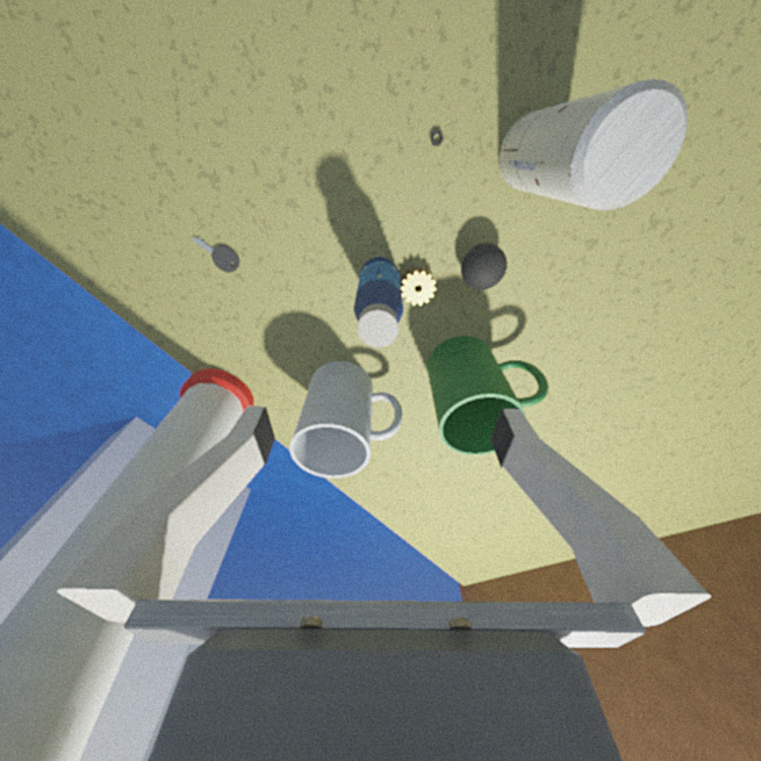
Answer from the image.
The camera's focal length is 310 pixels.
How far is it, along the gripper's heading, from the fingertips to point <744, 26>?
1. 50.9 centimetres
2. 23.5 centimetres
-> 2.
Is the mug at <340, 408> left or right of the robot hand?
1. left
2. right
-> 1.
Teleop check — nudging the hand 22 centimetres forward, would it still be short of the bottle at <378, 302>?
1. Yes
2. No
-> 2.
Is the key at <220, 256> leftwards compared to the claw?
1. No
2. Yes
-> 2.
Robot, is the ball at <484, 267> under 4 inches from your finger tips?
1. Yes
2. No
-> 2.
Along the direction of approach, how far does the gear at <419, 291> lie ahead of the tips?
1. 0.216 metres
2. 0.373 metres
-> 1.
